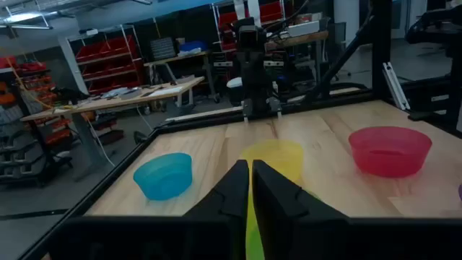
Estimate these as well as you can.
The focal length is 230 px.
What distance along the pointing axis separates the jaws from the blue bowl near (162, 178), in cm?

32.0

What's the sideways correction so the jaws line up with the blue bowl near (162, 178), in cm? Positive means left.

15.4

